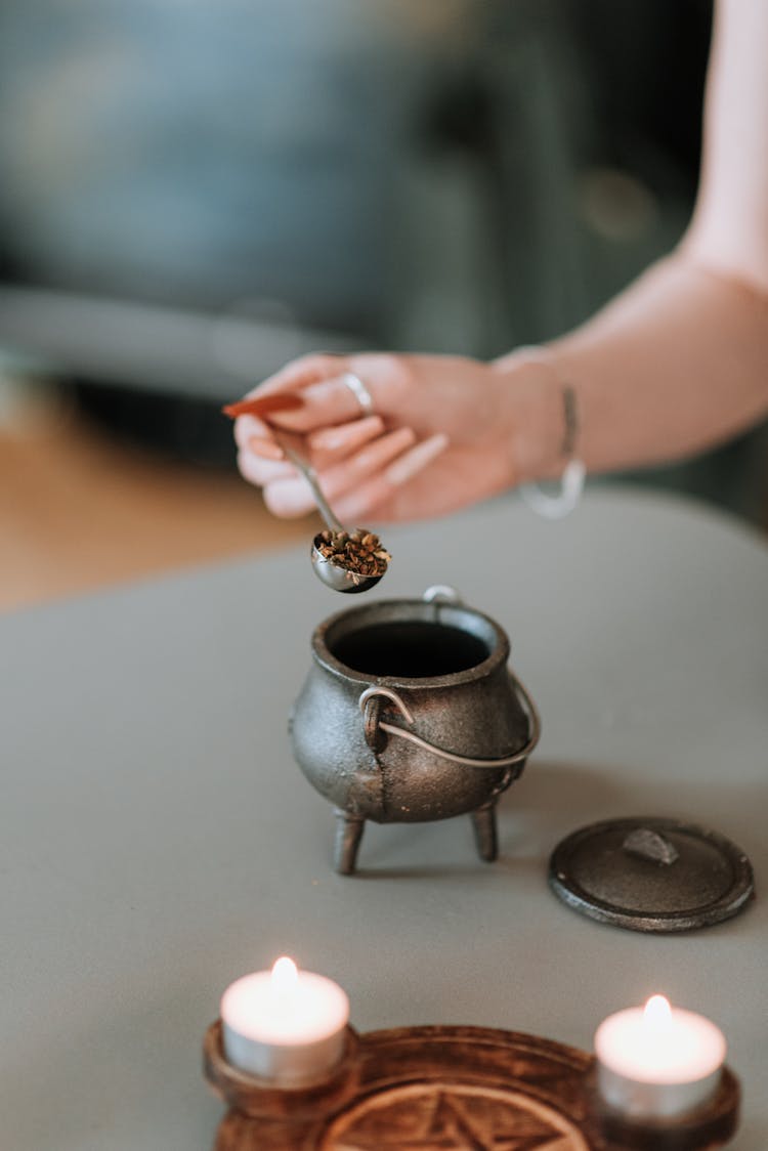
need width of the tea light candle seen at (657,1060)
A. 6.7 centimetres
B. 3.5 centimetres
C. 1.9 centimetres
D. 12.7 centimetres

B.

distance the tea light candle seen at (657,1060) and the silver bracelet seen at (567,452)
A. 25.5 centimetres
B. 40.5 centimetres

B.

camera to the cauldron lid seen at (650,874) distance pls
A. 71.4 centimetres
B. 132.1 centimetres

A.

